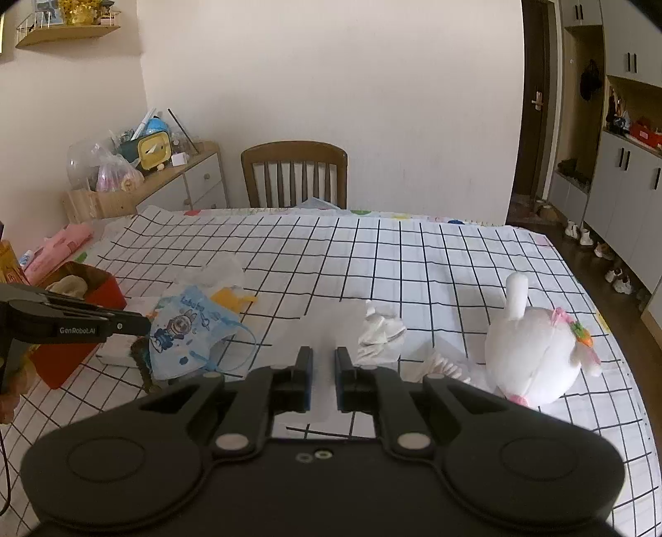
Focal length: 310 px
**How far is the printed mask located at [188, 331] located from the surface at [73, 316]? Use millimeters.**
~156 millimeters

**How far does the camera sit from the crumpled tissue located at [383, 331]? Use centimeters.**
~31.6 centimeters

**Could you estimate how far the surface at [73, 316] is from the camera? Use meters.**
~0.161 meters

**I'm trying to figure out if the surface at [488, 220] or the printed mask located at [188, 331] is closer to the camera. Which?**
the printed mask located at [188, 331]

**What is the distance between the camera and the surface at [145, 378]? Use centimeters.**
~28.2 centimeters

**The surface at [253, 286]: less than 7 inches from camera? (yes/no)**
no

